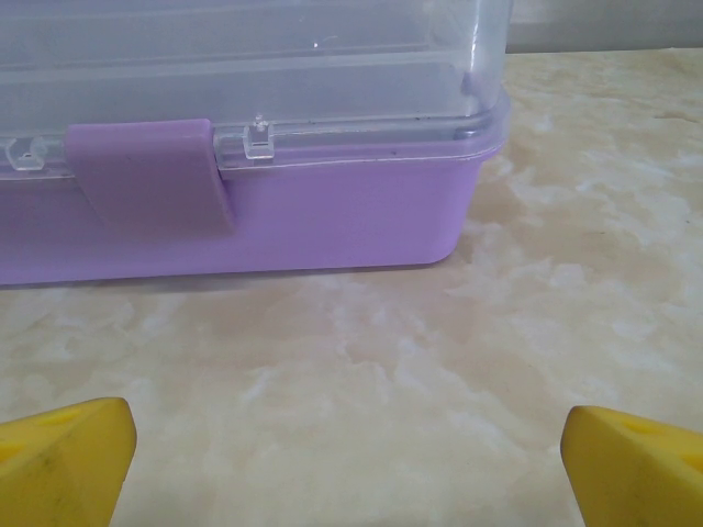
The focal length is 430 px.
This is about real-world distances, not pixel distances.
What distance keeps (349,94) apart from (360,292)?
0.298 ft

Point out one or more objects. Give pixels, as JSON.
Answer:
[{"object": "clear lid", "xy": [341, 93]}]

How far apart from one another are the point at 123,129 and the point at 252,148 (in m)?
0.04

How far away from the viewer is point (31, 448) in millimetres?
69

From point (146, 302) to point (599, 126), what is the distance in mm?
307

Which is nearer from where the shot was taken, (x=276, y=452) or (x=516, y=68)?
(x=276, y=452)

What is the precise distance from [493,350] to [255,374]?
0.10m

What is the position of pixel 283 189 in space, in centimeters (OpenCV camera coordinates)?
(-2.3, -2.9, 16.4)

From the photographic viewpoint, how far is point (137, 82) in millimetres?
141

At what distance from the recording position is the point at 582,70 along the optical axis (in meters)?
0.35

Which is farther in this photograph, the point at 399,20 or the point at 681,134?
the point at 681,134

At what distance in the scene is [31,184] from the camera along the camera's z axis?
0.15m

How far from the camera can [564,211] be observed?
239 mm

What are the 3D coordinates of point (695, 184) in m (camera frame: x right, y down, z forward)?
(0.208, -0.049, 0.253)

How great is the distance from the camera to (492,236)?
8.92 inches

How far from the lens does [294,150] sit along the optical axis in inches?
5.98

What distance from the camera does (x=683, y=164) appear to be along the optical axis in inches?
10.49
